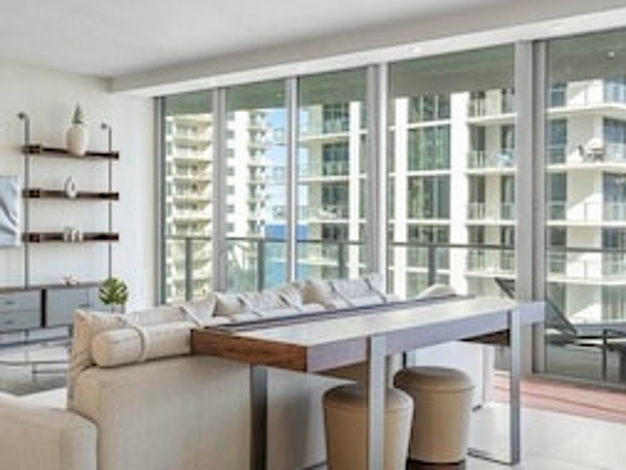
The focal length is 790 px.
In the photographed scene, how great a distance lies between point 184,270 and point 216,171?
123 cm

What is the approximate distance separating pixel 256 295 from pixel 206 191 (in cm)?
504

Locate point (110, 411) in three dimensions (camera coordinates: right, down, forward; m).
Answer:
(-0.76, 0.65, 2.88)

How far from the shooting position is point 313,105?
7631 mm

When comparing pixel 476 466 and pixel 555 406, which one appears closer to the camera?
pixel 476 466

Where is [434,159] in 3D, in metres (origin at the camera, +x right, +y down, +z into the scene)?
(1.01, -0.65, 6.85)

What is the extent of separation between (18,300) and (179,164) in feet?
8.57

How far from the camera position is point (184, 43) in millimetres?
6838

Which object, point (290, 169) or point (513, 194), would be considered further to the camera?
point (290, 169)

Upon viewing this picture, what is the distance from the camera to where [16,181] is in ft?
24.3

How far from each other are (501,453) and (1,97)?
5573 millimetres

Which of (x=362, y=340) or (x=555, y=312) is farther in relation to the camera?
(x=555, y=312)

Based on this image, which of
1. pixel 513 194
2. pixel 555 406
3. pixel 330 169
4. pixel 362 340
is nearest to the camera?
pixel 362 340

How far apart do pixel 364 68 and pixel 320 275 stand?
202cm

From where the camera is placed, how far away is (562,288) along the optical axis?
6.23m

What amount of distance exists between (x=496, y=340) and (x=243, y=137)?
454 cm

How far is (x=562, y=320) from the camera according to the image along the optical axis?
6.22 metres

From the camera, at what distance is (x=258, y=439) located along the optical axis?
3.49 metres

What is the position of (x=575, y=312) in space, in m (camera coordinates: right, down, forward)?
(1.93, 0.57, 6.17)

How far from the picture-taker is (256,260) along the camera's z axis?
8.19m

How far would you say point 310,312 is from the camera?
3.77 meters

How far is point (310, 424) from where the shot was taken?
151 inches

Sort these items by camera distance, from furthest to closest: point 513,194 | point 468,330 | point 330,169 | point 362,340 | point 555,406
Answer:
point 330,169 > point 513,194 > point 555,406 > point 468,330 > point 362,340
